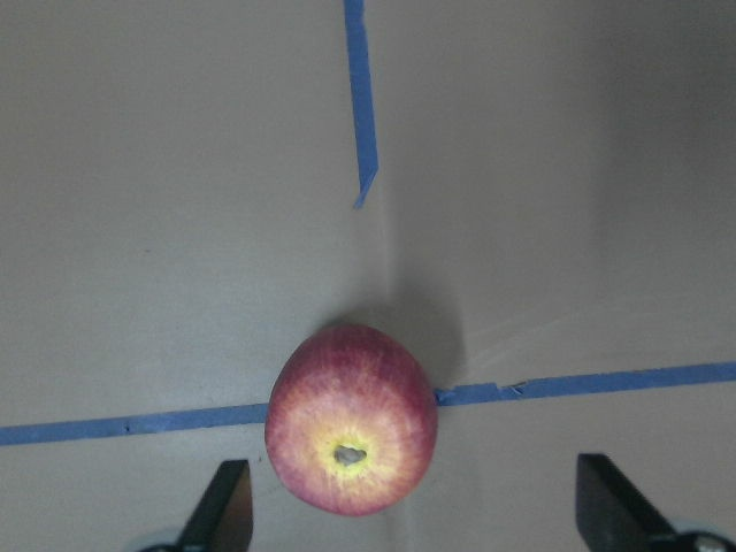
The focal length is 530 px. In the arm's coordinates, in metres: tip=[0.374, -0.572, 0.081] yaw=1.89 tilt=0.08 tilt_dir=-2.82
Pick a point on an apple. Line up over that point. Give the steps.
Apple: at (351, 420)
Going straight down, the gripper lands at: (402, 425)
Error right in the image ≈ -0.019 m
Error up in the image ≈ 0.003 m
Image right, in the arm's axes = (cos(yaw), sin(yaw)) = (cos(1.89), sin(1.89)) = (-0.314, 0.949)
Image up, in the arm's axes = (-sin(yaw), cos(yaw)) = (-0.949, -0.314)
Move = error right * image right + error up * image up = -0.019 * (-0.314, 0.949) + 0.003 * (-0.949, -0.314) = (0.003, -0.019) m
Target = tip + move = (0.374, -0.572) + (0.003, -0.019) = (0.377, -0.591) m
Length of the move = sqrt(0.003^2 + (-0.019)^2) = 0.019 m
Lined up already (within 0.02 m)? 0.019 < 0.02, so yes
